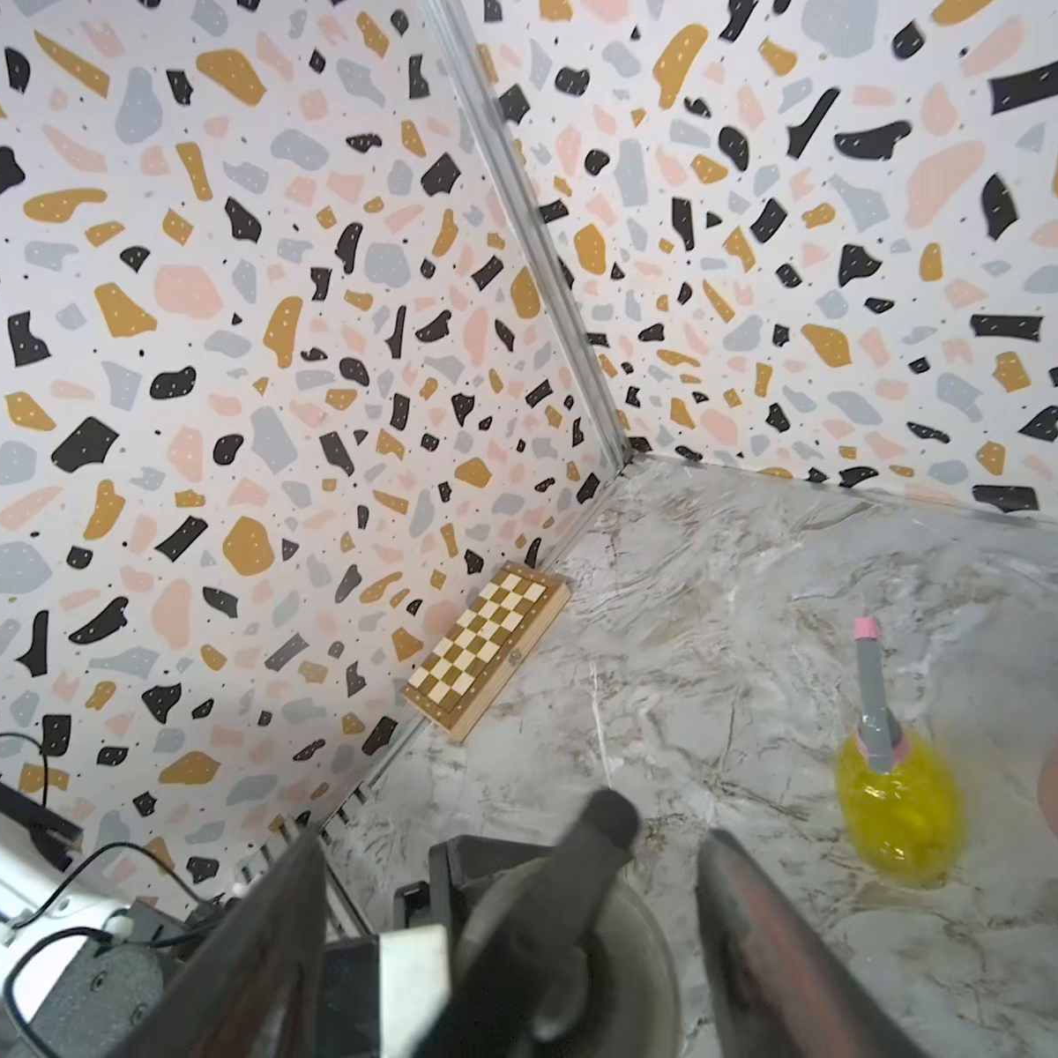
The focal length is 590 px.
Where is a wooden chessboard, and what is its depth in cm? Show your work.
Position in the image: (456, 685)
Edge pixels: (428, 718), (544, 573)
Span in the image = √((544 - 428)² + (718 - 573)²) = 186 px
Physical span ≈ 24.1 cm
Depth = focal length · physical span / span in the image = 590 · 24.1 / 186 = 76.4 cm
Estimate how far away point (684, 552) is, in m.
0.80
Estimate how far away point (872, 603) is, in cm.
62.9
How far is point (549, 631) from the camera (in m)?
0.81
